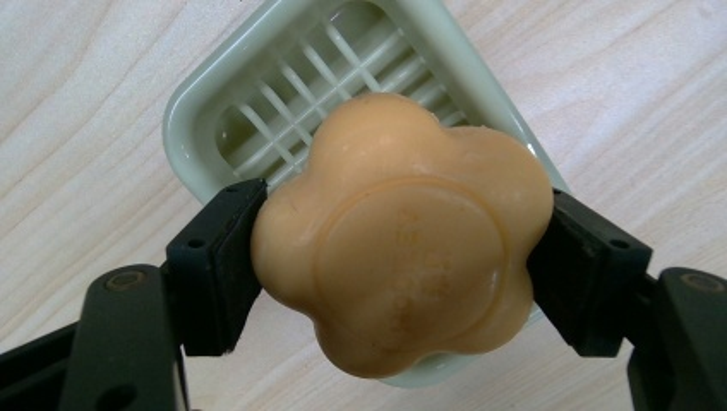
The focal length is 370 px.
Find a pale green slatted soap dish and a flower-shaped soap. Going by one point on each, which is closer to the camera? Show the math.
Pale green slatted soap dish: at (316, 52), depth ≈ 11.3 cm
Flower-shaped soap: at (396, 235), depth ≈ 7.1 cm
Compare the depths: 7.1 < 11.3
Closer: flower-shaped soap
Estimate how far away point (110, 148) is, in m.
0.138
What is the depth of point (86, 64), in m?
0.130
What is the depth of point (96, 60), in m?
0.129
